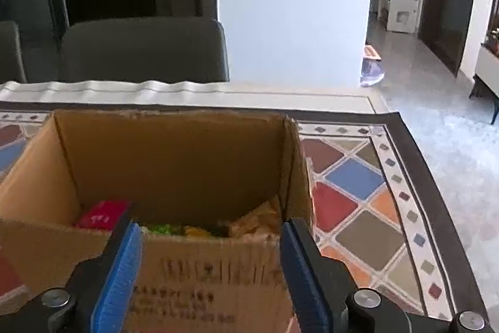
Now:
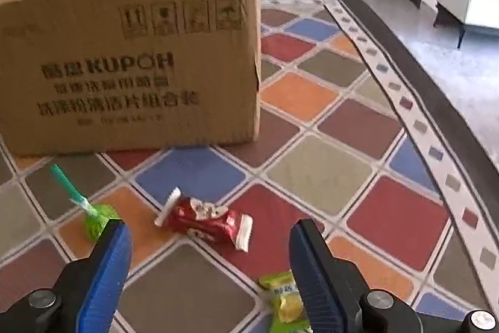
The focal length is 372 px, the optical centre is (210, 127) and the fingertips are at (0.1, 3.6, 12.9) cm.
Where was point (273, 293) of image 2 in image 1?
out of view
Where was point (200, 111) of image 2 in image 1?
[234, 326]
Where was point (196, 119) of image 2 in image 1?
[230, 329]
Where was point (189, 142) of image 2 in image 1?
out of view
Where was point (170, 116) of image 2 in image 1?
[205, 324]
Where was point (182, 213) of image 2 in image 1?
out of view
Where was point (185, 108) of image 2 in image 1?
[221, 323]
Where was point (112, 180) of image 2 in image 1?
out of view
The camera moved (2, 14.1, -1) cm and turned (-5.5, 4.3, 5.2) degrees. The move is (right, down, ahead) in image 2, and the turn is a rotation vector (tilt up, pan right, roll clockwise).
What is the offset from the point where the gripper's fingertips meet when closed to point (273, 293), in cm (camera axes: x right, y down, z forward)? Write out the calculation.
Same point in image 1: out of view, so can't triangulate
Depth: about 20.0 cm
Right of the camera: about 3.7 cm
Down from the camera: about 9.7 cm
Offset = (right, down, depth) - fingertips = (3.7, 9.7, 20.0) - (0.1, 3.6, 12.9) = (3.6, 6.1, 7.1) cm
Between the fingers? no
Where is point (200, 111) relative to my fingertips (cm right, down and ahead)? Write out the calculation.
Same point in image 1: (234, 326)
Lens distortion: too large to triangulate
Depth: about 28.9 cm
Right of the camera = (x - centre x) * depth / focal length = (200 - 210) * 28.9 / 372 = -0.8 cm
Down from the camera = (y - centre y) * depth / focal length = (111 - 127) * 28.9 / 372 = -1.2 cm
Offset = (right, down, depth) - fingertips = (-0.8, -1.2, 28.9) - (0.1, 3.6, 12.9) = (-0.9, -4.8, 16.0) cm
Between the fingers? no
